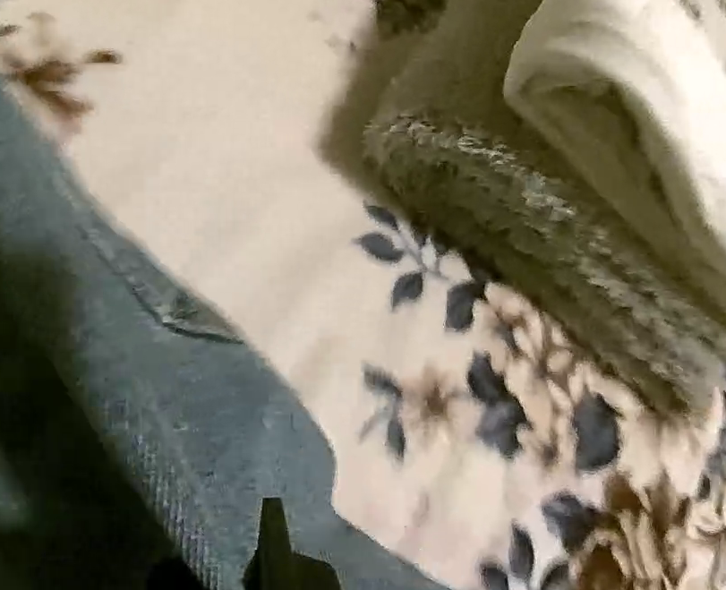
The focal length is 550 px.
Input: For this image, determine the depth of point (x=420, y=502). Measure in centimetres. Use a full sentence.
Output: Point (x=420, y=502) lies at roughly 24.6 centimetres from the camera.
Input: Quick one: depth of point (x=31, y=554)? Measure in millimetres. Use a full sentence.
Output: The camera is separated from point (x=31, y=554) by 120 millimetres.
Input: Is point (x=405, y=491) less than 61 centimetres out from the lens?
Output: Yes.
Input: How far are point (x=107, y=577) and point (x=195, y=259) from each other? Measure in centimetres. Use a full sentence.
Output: Between point (x=107, y=577) and point (x=195, y=259), the distance is 13.7 centimetres.
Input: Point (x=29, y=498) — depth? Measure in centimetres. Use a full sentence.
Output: The estimated depth of point (x=29, y=498) from the camera is 12.5 centimetres.
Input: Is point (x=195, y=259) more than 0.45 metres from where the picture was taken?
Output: No.
